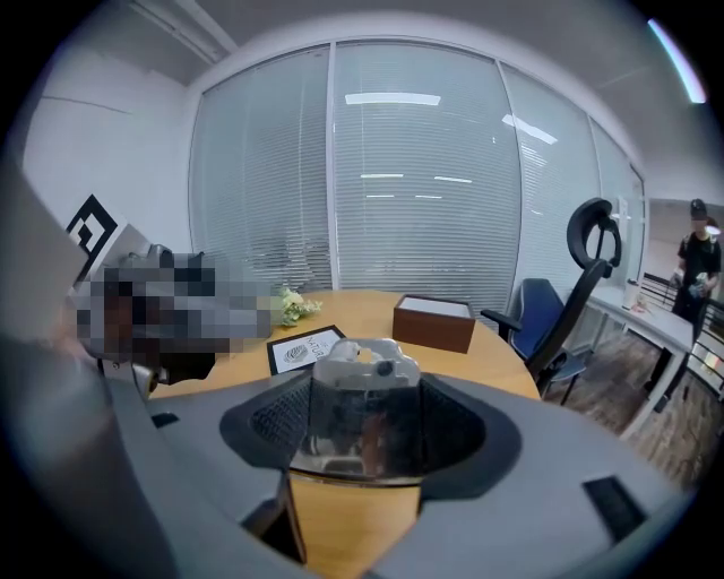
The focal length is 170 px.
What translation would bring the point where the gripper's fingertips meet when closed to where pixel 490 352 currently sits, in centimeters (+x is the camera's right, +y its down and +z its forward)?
(33.0, 11.0, 26.2)

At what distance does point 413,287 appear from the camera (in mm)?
923

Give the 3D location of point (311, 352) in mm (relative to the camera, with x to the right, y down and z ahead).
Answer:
(-129, 153, 392)

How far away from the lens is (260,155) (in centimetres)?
74.8

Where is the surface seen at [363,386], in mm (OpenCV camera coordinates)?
(-1, 56, 91)

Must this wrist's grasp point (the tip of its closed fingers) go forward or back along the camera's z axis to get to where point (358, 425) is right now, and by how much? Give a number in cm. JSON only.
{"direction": "back", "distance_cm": 2.3}

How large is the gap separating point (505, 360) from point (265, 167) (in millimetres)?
1331

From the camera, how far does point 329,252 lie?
2.952 feet

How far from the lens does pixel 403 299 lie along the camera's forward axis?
498 millimetres

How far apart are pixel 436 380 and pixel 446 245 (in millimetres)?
902

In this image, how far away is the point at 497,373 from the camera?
0.30m

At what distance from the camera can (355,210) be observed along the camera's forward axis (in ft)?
2.73

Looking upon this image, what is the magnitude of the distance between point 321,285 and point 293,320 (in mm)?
427

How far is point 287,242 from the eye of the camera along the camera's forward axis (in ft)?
2.94

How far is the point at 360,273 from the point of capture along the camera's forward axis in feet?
3.03

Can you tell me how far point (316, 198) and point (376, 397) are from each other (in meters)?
0.95

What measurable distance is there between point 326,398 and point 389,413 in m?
0.04

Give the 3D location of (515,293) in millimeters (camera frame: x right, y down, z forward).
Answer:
(943, 26, 869)

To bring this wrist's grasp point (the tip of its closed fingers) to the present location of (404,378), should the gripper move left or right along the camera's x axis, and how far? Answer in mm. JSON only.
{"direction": "right", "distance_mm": 30}

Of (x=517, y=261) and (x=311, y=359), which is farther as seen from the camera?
(x=517, y=261)

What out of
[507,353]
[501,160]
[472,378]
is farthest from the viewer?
[501,160]

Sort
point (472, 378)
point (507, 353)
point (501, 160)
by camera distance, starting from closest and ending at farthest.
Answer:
1. point (472, 378)
2. point (507, 353)
3. point (501, 160)

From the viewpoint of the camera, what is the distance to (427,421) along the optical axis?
0.257 ft

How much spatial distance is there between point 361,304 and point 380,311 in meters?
0.11

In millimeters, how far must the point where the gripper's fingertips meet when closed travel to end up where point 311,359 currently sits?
305

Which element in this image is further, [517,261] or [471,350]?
[517,261]

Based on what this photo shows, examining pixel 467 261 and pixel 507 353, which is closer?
pixel 507 353
